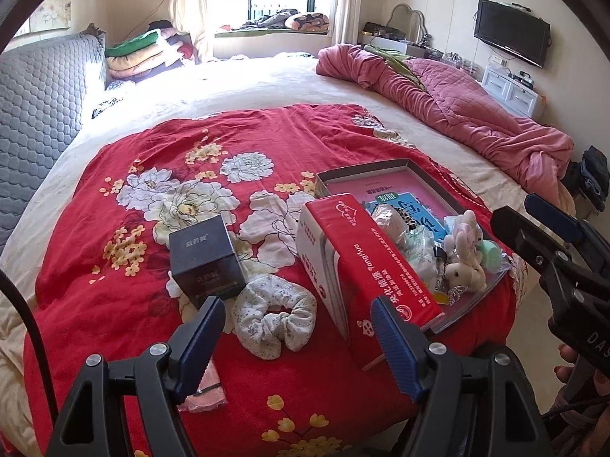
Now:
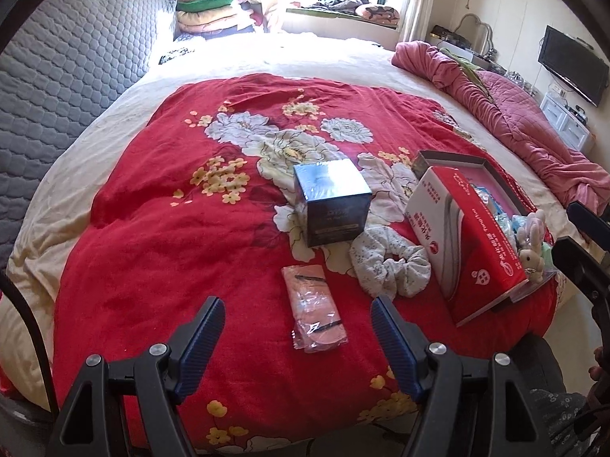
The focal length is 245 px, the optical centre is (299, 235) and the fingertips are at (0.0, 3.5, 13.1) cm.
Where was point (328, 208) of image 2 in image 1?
[196, 276]
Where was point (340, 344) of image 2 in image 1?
[220, 405]
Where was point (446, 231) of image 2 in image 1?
[326, 275]
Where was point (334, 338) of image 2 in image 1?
[211, 401]
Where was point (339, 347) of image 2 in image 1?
[223, 407]
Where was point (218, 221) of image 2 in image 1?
[121, 296]
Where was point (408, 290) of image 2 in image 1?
[290, 345]
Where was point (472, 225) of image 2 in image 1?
[350, 268]
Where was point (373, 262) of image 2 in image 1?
[248, 321]
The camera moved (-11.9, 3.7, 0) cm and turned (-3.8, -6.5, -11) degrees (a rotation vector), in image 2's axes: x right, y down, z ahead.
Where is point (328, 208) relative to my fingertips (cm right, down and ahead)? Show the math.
Same point in image 1: (196, 276)
Lens distortion: too large to triangulate
Estimated depth ≈ 25.6 cm
Right of the camera = (x − centre x) × depth ÷ focal length = (328 − 299) × 25.6 ÷ 245 = 3.0 cm
Down from the camera = (y − centre y) × depth ÷ focal length = (208 − 235) × 25.6 ÷ 245 = -2.8 cm
From the fingertips = (right, down, depth) − fingertips = (3.0, -2.8, 25.6) − (0.0, 3.5, 13.1) = (3.0, -6.3, 12.5) cm
Between the fingers? no
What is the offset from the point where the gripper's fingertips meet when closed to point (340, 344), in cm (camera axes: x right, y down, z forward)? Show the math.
Same point in image 1: (220, 405)
Lens distortion: too large to triangulate
Estimated depth ≈ 20.4 cm
Right of the camera ≈ 3.7 cm
Down from the camera ≈ 9.9 cm
From the fingertips = (right, down, depth) − fingertips = (3.7, 9.9, 20.4) − (0.0, 3.5, 13.1) = (3.7, 6.4, 7.3) cm
Between the fingers? no
